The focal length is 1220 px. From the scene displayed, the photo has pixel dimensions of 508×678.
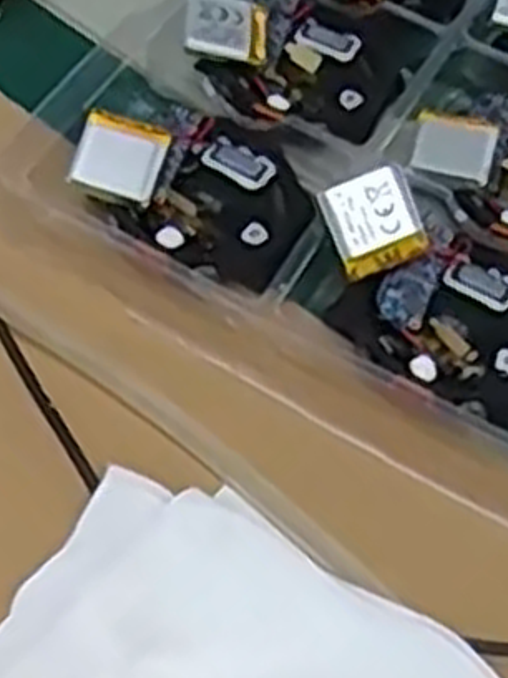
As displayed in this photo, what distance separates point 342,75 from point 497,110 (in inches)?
1.78

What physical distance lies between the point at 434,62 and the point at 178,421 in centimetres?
13.2

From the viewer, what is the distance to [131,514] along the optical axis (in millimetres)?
259

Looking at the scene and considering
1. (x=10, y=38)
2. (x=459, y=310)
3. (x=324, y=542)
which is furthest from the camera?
(x=10, y=38)

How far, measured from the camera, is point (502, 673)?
25.2 centimetres

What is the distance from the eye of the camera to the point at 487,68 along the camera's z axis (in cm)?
34.4

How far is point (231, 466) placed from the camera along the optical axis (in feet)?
0.904

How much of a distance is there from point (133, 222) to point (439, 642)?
12.4 centimetres

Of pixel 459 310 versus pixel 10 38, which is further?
pixel 10 38

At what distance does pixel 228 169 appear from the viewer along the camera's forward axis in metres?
0.321

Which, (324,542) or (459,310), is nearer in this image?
(324,542)

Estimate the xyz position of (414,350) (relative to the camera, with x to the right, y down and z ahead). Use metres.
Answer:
(0.038, 0.003, 0.295)

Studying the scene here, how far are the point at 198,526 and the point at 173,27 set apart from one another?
0.147 meters

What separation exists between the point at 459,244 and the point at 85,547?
121mm

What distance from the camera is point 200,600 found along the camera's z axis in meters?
0.251

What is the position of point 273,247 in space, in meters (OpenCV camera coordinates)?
(0.005, -0.023, 0.304)

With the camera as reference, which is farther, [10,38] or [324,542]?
[10,38]

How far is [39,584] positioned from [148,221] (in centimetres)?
9.6

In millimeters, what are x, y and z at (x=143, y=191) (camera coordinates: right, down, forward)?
(-27, -37, 301)

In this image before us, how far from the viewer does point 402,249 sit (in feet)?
0.976

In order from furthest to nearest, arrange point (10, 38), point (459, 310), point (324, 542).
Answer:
point (10, 38) → point (459, 310) → point (324, 542)

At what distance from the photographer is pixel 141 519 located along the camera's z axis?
0.847 feet

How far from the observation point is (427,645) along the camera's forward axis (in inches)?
9.87
